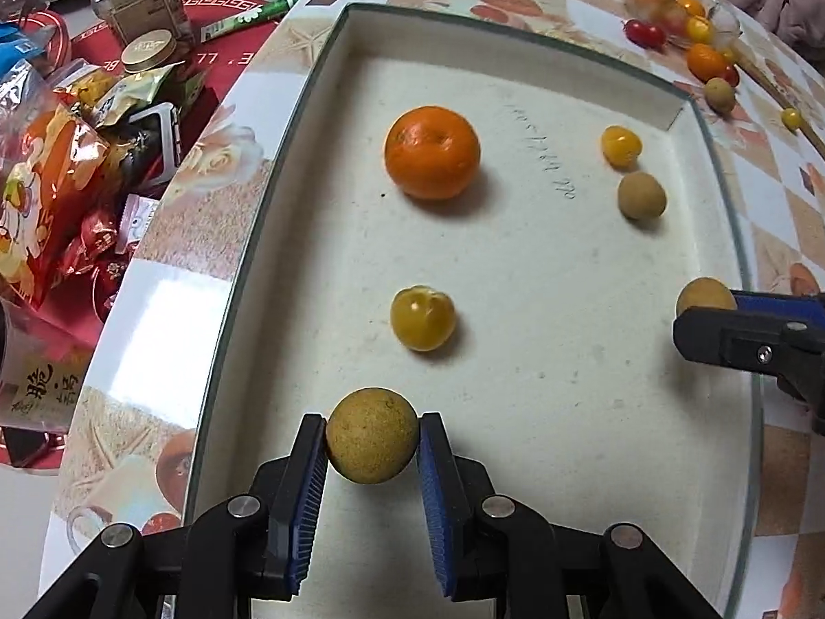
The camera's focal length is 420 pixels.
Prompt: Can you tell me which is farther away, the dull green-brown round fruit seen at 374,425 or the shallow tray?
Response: the shallow tray

